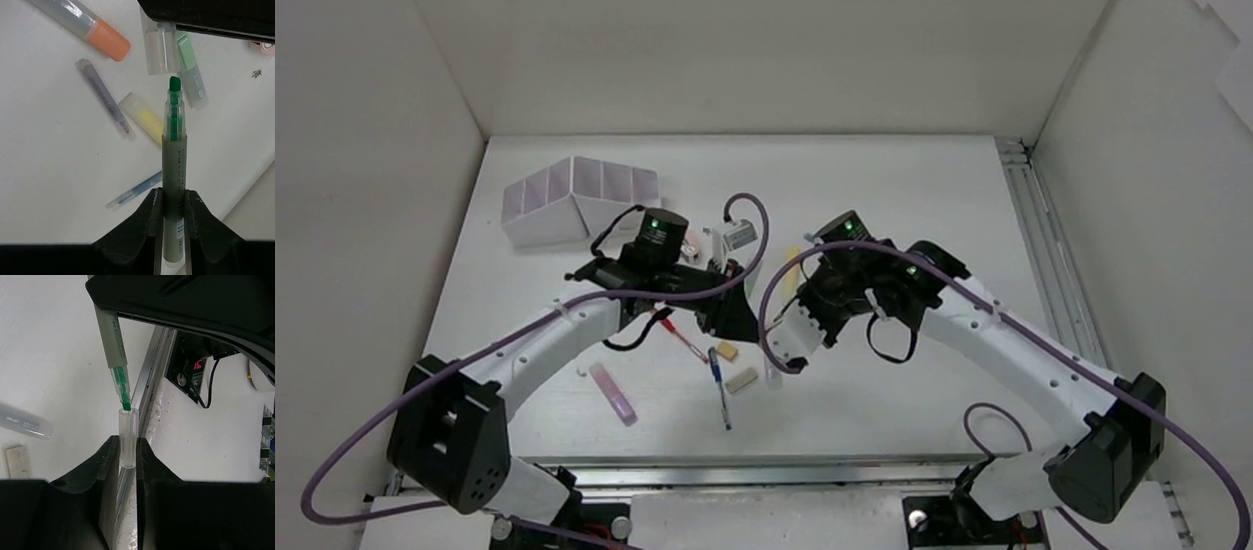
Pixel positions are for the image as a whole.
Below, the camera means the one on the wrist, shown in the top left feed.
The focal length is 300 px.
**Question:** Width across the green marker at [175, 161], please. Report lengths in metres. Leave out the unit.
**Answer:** 0.010

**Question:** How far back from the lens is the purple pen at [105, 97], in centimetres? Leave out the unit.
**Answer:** 31.4

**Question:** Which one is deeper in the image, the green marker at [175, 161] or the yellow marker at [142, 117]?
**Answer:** yellow marker

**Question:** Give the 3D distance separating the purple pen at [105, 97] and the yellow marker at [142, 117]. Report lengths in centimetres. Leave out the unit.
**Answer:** 5.9

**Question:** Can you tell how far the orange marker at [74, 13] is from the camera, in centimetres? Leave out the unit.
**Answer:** 24.6

